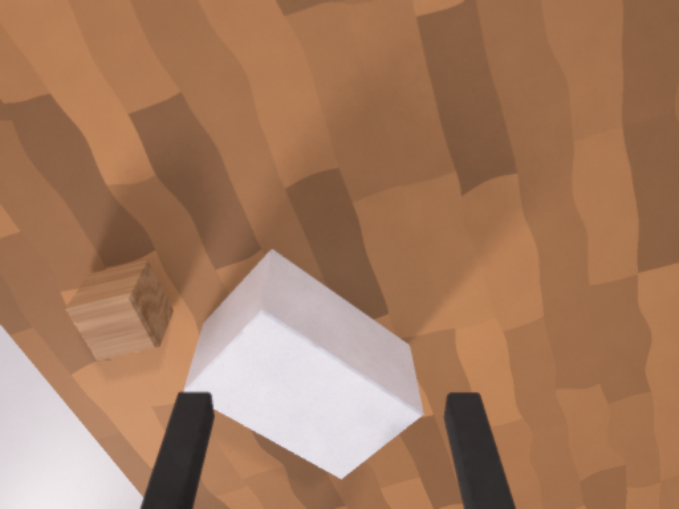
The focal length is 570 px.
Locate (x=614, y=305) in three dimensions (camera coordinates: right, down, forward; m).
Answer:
(0.118, 0.022, 0.245)

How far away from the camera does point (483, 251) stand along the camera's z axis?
0.230m

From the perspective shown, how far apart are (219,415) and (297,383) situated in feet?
0.274

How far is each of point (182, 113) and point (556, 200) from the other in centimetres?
14.2

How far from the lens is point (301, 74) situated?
193 mm

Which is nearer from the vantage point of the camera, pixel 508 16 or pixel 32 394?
pixel 508 16

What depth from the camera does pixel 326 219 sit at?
22.1 centimetres

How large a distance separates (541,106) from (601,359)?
0.415ft

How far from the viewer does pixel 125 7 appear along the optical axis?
0.594 feet

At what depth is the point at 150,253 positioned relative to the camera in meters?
0.227

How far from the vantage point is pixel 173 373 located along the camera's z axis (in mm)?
258

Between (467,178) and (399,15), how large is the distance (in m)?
0.064

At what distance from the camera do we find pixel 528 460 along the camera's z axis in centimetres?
29.4

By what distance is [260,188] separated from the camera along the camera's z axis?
0.701ft

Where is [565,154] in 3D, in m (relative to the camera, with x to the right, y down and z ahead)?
(0.083, -0.037, 0.210)

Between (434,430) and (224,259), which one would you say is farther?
(434,430)

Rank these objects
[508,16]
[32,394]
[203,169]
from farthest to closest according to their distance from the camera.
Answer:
[32,394]
[203,169]
[508,16]
